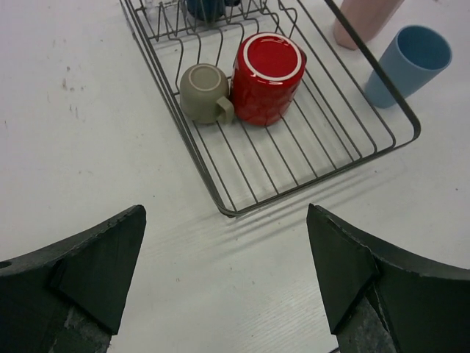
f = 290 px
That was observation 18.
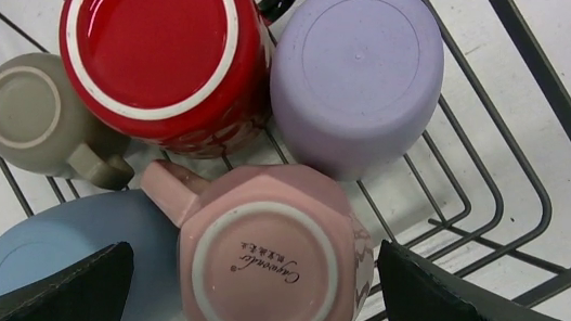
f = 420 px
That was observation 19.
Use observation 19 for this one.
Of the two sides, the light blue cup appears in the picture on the left.
